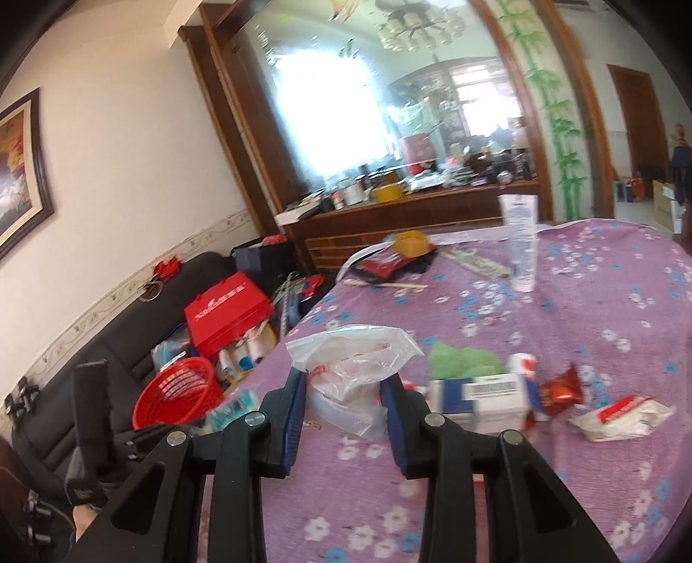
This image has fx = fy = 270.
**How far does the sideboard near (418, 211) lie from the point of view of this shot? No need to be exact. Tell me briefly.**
Somewhere near 863 mm.

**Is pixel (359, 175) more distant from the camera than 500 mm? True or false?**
True.

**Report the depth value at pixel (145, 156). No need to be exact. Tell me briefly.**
Roughly 1087 mm.

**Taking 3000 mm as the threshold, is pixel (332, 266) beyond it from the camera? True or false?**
False.

